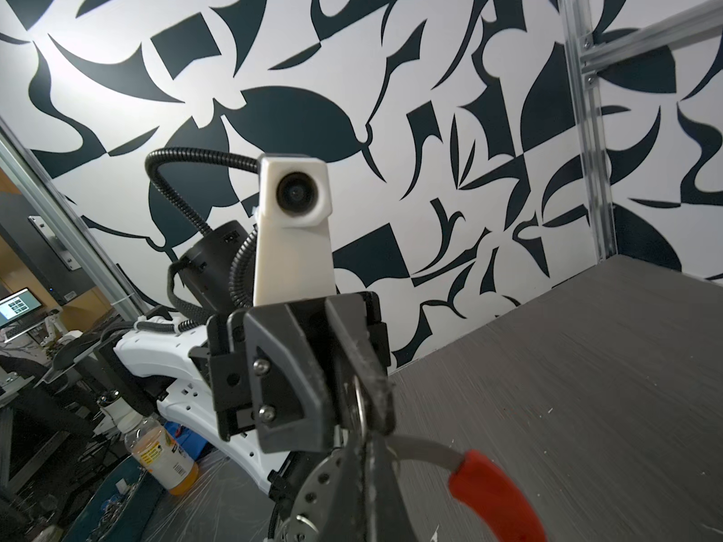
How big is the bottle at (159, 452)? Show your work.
Physical size ≈ 20.3 cm
Edges: (123, 417), (192, 485)
Apparent size = √((192 − 123)² + (485 − 417)²) = 97 px
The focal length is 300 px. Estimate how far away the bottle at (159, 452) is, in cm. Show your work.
Distance = focal length × physical size ÷ apparent size = 300 × 20.3 ÷ 97 = 62.8 cm
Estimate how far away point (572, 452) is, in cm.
41.6
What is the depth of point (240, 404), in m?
0.168
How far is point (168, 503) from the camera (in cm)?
66.0
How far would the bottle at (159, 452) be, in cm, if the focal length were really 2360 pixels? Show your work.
Distance = focal length × physical size ÷ apparent size = 2360 × 20.3 ÷ 97 = 493.9 cm
